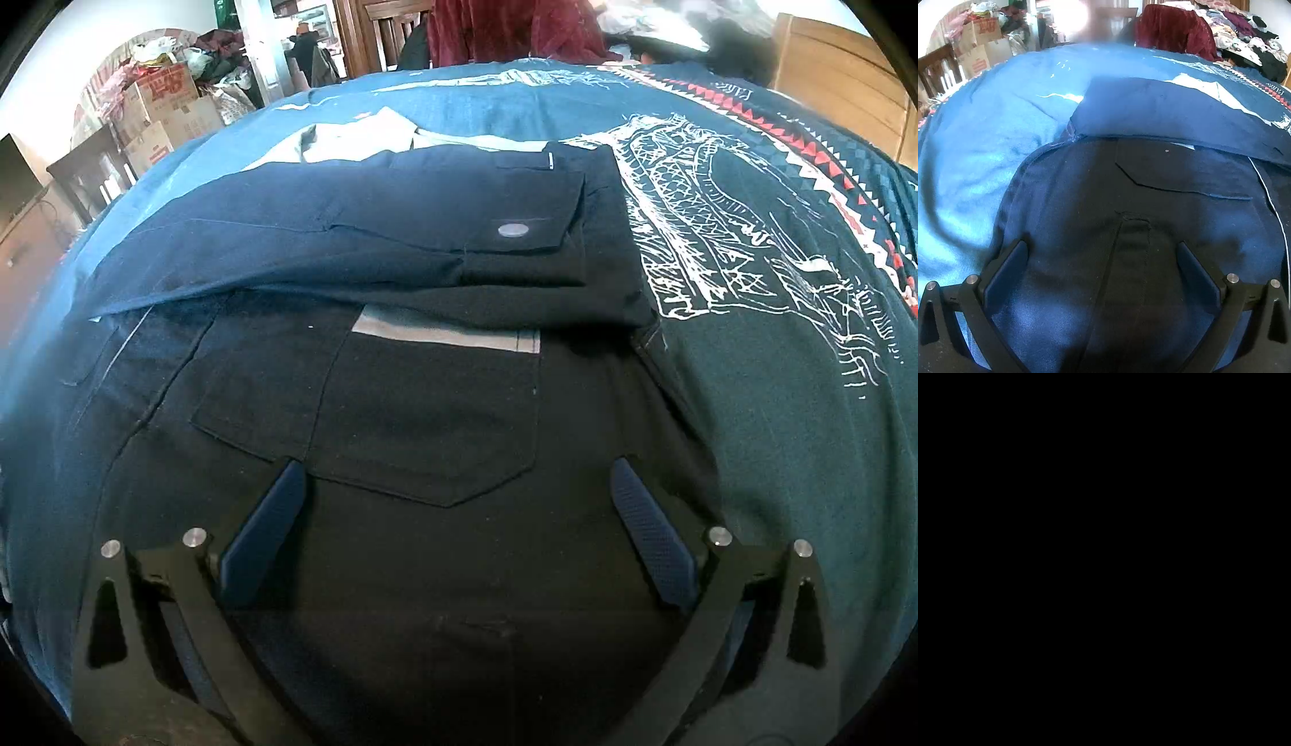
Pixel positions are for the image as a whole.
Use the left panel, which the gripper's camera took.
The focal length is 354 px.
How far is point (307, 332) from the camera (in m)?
0.145
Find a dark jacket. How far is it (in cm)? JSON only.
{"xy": [431, 414], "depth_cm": 11.5}
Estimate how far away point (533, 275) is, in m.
0.143
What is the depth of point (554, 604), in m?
0.076
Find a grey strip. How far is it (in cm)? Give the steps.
Position in the image: (448, 336)
Edge pixels: (357, 320), (540, 343)
Size in pixels = sqrt((540 - 357)**2 + (343 - 320)**2) = 184 px
Actual size ~ 7.6 cm
Depth = focal length * actual size / size in pixels = 354 * 7.6 / 184 = 14.6 cm
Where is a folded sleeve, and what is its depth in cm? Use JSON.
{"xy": [356, 229], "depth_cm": 18.6}
